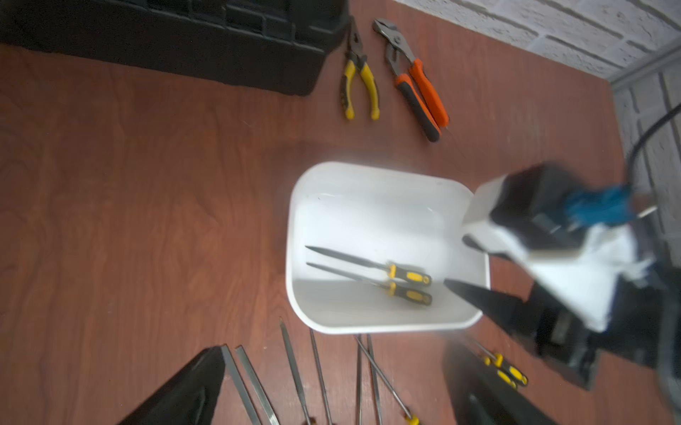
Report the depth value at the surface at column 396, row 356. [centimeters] 31.1 cm, roughly.
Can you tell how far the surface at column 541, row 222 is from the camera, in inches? Maybe 5.1 in.
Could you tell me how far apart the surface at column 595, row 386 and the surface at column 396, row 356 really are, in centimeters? I get 38.4 cm.
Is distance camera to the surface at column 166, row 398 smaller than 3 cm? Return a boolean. False
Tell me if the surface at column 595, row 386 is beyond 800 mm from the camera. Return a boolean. False
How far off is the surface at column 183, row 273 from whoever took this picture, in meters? That's 0.259 m.
